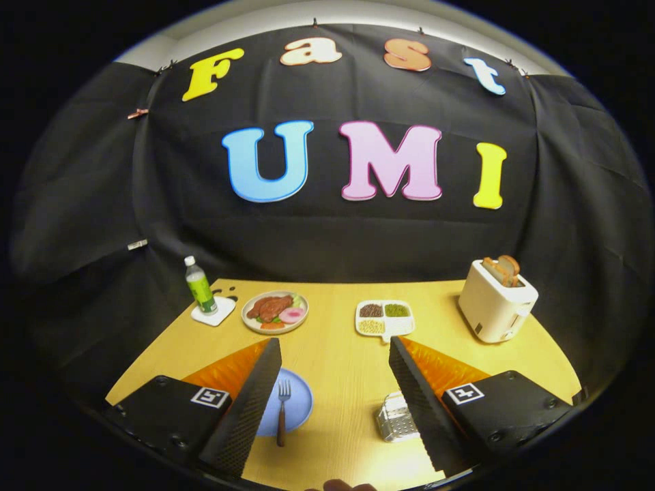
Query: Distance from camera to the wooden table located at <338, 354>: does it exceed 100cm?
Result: No
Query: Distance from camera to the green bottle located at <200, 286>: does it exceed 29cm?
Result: Yes
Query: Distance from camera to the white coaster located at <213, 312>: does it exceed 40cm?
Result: Yes
